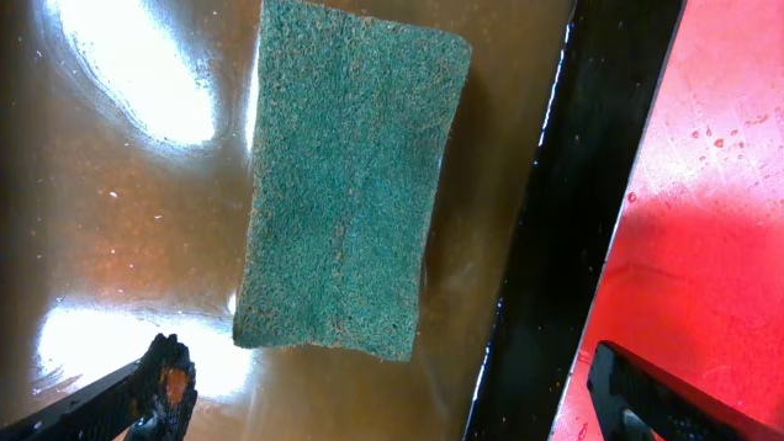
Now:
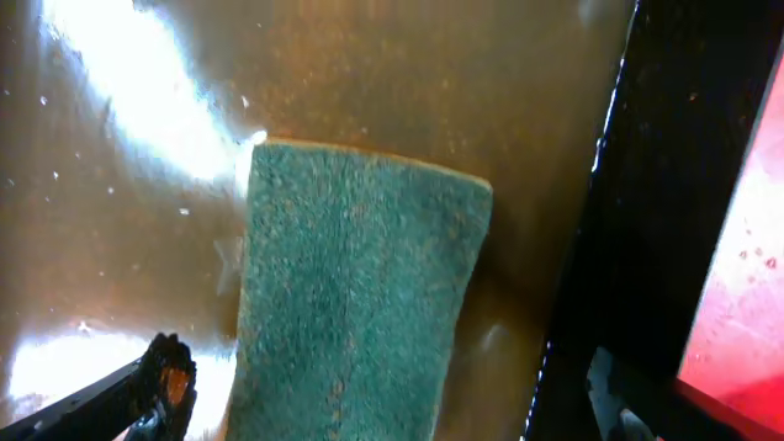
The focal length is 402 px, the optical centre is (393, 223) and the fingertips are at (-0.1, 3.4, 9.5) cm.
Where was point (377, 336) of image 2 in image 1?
[373, 181]
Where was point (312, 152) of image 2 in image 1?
[315, 6]
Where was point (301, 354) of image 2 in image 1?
[308, 193]
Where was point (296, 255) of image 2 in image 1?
[303, 101]
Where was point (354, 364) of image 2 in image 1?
[354, 209]
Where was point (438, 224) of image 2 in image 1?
[424, 72]
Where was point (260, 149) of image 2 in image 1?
[271, 0]
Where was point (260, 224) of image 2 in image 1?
[271, 69]
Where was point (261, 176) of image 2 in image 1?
[272, 24]
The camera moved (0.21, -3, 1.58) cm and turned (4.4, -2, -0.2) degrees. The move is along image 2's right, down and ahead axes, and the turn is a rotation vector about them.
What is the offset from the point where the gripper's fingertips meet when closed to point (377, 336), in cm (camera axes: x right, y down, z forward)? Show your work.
Same point in image 1: (373, 181)
Lens distortion: small
Without the rotation = (373, 181) rotated by (-4.4, 2, 0.2) degrees = (387, 212)
Parallax in y = 212 - 336 = -124 px
Pixels from centre = 212 - 223 = -11 px
Depth = (focal length * move down - pixels from centre * move ahead) / parallax = (402 * (-3) - (-11) * 1.58) / (-124) = (-1206 - (-17.38)) / (-124) = -1188.62 / (-124) = 9.6 cm
Right of the camera = (x - centre x) * depth / focal length = (377 - 393) * 9.6 / 402 = -0.4 cm
Down from the camera = (y - centre y) * depth / focal length = (336 - 223) * 9.6 / 402 = 2.7 cm
Offset = (right, down, depth) - fingertips = (-0.4, 2.7, 9.6) - (-0.1, 3.4, 9.5) = (-0.3, -0.7, 0.1) cm
Would closing now pinch that exact spot? yes
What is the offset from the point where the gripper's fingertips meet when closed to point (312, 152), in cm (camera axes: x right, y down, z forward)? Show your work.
Same point in image 1: (315, 6)
Lens distortion: small
Without the rotation = (315, 6) rotated by (-4.4, 2, 0.2) degrees = (333, 45)
Parallax in y = 45 - 152 = -107 px
Pixels from centre = 45 - 223 = -178 px
Depth = (focal length * move down - pixels from centre * move ahead) / parallax = (402 * (-3) - (-178) * 1.58) / (-107) = (-1206 - (-281.24)) / (-107) = -924.76 / (-107) = 8.6 cm
Right of the camera = (x - centre x) * depth / focal length = (312 - 393) * 8.6 / 402 = -1.7 cm
Down from the camera = (y - centre y) * depth / focal length = (152 - 223) * 8.6 / 402 = -1.5 cm
Offset = (right, down, depth) - fingertips = (-1.7, -1.5, 8.6) - (-0.1, 3.4, 9.5) = (-1.6, -4.9, -0.9) cm
Would closing now pinch that exact spot? no
